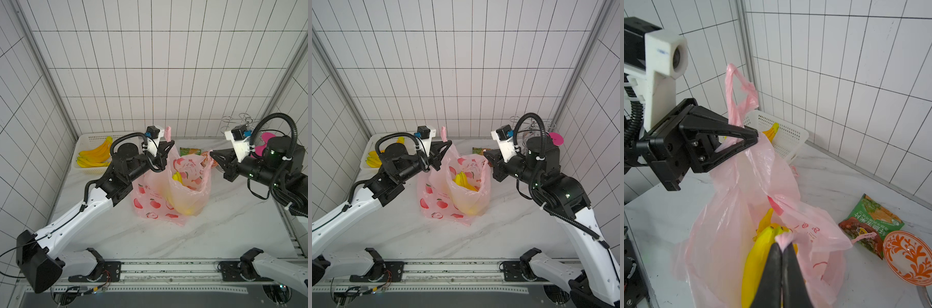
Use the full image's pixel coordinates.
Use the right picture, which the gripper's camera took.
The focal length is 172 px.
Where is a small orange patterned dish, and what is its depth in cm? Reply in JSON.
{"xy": [910, 259], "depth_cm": 44.7}
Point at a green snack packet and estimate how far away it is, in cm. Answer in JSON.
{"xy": [871, 224], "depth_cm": 50.1}
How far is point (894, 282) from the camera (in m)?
0.429
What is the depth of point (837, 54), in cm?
55.6
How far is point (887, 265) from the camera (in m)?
0.453
